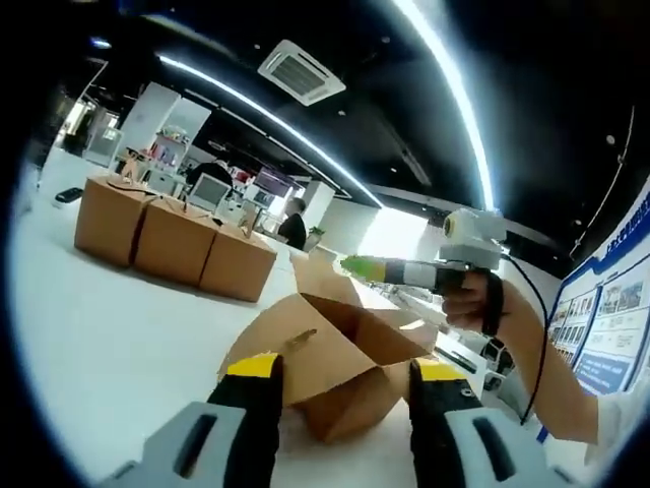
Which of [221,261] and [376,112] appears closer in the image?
[221,261]

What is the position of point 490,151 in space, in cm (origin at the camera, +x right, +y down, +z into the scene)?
(179.8, -133.0, 186.6)

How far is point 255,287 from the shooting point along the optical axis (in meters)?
0.296

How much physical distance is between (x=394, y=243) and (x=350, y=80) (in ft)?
12.027

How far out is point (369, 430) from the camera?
0.147m

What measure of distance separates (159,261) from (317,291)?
0.658ft

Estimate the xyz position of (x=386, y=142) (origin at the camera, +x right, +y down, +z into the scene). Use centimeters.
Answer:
(72.8, -190.9, 299.7)

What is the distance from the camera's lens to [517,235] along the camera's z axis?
3.094 metres

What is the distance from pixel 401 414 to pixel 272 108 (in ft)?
13.936

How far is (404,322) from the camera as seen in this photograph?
0.769 feet

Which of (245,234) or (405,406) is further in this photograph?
(245,234)

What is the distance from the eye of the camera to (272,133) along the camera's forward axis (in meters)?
4.145

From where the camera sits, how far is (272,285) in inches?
16.77

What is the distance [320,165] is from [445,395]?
5.602 metres

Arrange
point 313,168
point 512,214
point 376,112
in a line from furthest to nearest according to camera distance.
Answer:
point 313,168 → point 512,214 → point 376,112

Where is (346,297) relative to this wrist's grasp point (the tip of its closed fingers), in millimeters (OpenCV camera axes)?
(9, -13, 105)

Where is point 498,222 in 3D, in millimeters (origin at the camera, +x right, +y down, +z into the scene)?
(186, -48, 201)

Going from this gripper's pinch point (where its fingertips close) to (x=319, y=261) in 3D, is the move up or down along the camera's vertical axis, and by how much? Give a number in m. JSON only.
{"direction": "up", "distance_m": 0.051}

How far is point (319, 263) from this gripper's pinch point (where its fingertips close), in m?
0.108

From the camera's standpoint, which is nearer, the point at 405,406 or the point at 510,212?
the point at 405,406

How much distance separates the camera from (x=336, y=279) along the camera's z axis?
8.99 inches

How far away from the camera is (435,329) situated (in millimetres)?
237

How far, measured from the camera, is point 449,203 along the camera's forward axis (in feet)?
12.444

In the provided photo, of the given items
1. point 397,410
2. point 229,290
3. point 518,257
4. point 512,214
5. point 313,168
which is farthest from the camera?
point 313,168

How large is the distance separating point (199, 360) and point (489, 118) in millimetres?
2586

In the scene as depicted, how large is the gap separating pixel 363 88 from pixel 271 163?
4.329 meters

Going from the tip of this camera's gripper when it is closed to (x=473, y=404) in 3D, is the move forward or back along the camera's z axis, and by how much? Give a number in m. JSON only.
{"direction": "back", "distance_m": 0.070}
